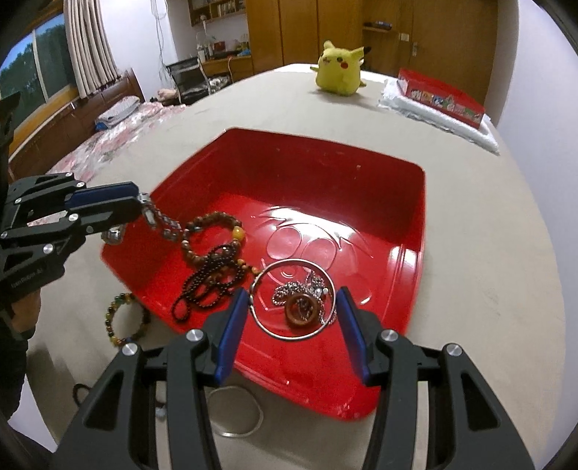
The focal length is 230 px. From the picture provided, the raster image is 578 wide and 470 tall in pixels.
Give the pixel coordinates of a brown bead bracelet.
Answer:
[214, 231]

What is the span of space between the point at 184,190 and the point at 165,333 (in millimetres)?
160

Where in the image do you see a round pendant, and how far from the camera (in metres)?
(302, 308), 0.181 metres

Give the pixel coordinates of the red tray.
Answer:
(410,231)

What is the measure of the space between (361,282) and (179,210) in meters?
0.215

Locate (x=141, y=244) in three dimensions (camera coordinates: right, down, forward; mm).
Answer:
(-159, 10, 208)

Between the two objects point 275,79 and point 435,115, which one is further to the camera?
point 275,79

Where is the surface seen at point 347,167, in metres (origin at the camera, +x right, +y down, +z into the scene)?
(0.065, -0.076, 0.242)

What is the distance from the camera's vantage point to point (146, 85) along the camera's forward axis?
6.253 ft

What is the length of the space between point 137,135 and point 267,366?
1.864 m

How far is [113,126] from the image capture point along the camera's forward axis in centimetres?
145.3

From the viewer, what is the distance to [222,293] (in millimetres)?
199

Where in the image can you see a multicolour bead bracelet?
[123,321]

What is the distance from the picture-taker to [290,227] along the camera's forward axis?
24.7 cm

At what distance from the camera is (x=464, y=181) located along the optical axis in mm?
292

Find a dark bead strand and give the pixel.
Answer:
(208, 281)

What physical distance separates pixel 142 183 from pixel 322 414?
41.6cm

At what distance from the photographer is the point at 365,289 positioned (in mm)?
196

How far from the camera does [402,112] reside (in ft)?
1.500

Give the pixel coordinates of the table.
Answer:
(495,254)

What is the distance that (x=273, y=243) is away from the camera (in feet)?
0.773

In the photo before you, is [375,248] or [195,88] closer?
[375,248]

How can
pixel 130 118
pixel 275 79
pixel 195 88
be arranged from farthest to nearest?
pixel 195 88
pixel 130 118
pixel 275 79
